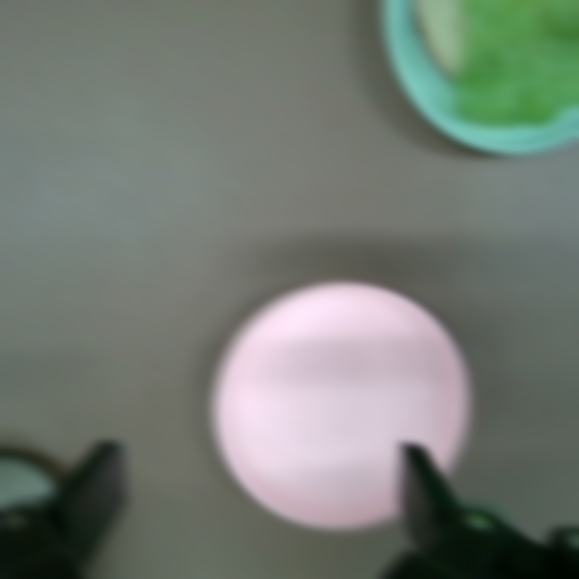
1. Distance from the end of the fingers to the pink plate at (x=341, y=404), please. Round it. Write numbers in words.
Twenty-four centimetres.
